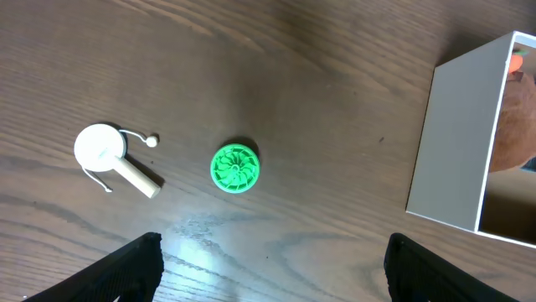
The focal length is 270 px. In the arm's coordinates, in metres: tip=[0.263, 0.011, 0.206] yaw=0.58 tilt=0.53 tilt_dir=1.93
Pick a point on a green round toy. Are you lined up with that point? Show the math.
Green round toy: pixel (234, 168)
Going straight down, the gripper lands at: (244, 191)
Offset right in the picture: about -0.011 m
Offset up in the picture: about 0.027 m
Picture right, in the arm's axes = (cos(yaw), sin(yaw)) = (cos(0.58), sin(0.58)) = (0.836, 0.548)
Picture up, in the arm's axes = (-sin(yaw), cos(yaw)) = (-0.548, 0.836)
Move = offset right * picture right + offset up * picture up = -0.011 * (0.836, 0.548) + 0.027 * (-0.548, 0.836) = (-0.024, 0.017) m
Goal = tip + move = (0.263, 0.011) + (-0.024, 0.017) = (0.239, 0.028) m
Length of the move = sqrt((-0.024)^2 + 0.017^2) = 0.029 m
Lined up (within 0.02 m)? 0.029 >= 0.02, so no
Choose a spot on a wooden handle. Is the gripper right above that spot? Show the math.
Wooden handle: pixel (137, 178)
Going straight down, the gripper lands at: (244, 191)
Offset right in the picture: about -0.112 m
Offset up in the picture: about 0.016 m
Picture right, in the arm's axes = (cos(yaw), sin(yaw)) = (cos(0.58), sin(0.58)) = (0.836, 0.548)
Picture up, in the arm's axes = (-sin(yaw), cos(yaw)) = (-0.548, 0.836)
Move = offset right * picture right + offset up * picture up = -0.112 * (0.836, 0.548) + 0.016 * (-0.548, 0.836) = (-0.102, -0.048) m
Goal = tip + move = (0.263, 0.011) + (-0.102, -0.048) = (0.161, -0.037) m
Length of the move = sqrt((-0.102)^2 + (-0.048)^2) = 0.113 m
Lined up (within 0.02 m)? 0.113 >= 0.02, so no
